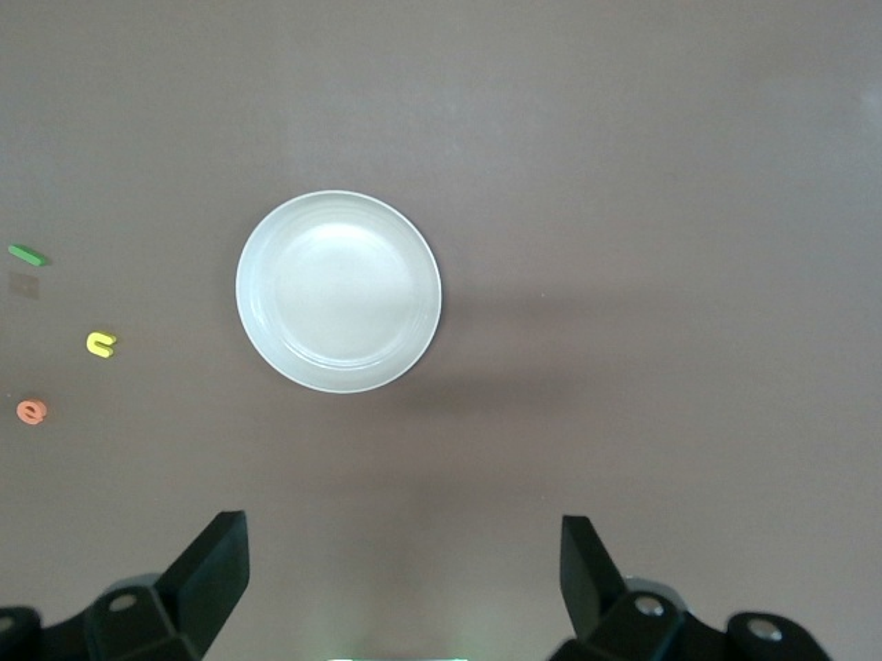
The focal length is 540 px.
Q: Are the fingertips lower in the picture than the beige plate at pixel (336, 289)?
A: Yes.
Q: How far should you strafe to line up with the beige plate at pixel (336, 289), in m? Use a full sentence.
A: The left/right gap between the gripper fingers and the beige plate at pixel (336, 289) measures 0.093 metres left.
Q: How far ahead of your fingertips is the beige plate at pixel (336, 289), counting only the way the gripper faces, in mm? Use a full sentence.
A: Ignoring sideways offset, the beige plate at pixel (336, 289) is ahead of the fingertips along the gripper's pointing direction by 382 millimetres.
